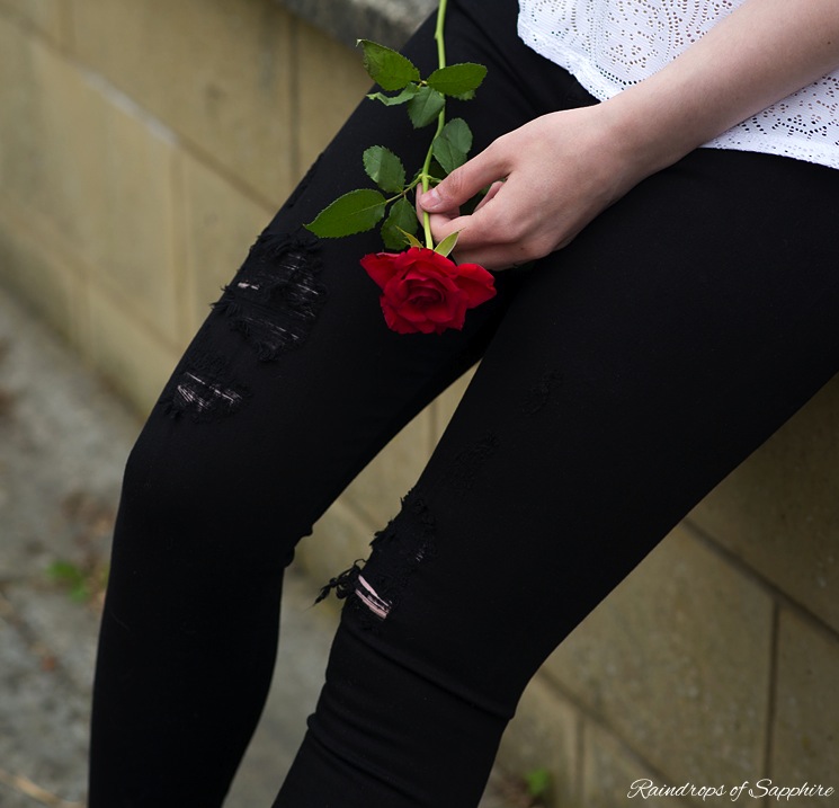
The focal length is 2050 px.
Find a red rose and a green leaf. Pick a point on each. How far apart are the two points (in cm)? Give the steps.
Red rose: pixel (427, 289), depth ~ 123.6 cm
Green leaf: pixel (349, 214), depth ~ 134.4 cm
Difference in the image plane ~ 7.5 cm
Depth difference = 134.4 - 123.6 = 10.8 cm
Distance = sqrt(difference in the image plane**2 + depth difference**2) = sqrt(7.5**2 + 10.8**2) = 13.1 cm
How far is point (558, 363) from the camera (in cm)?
127.7
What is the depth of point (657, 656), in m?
1.811
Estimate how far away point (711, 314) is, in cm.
125.4
